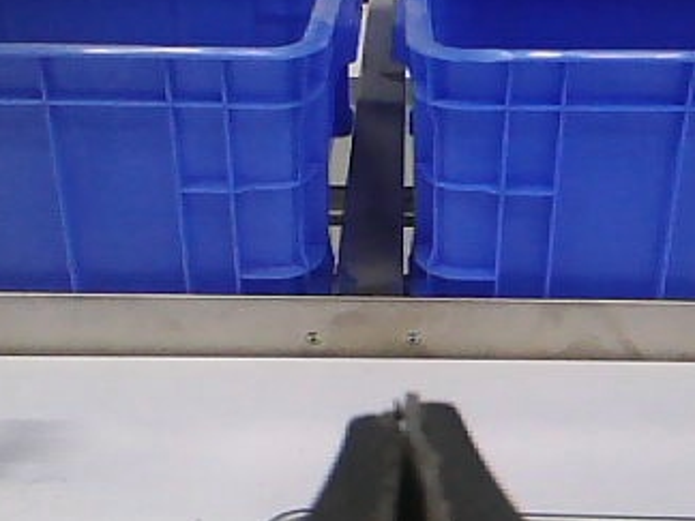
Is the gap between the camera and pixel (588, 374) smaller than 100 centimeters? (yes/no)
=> yes
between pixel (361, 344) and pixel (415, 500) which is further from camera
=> pixel (361, 344)
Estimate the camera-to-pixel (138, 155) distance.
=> 56.0 centimeters
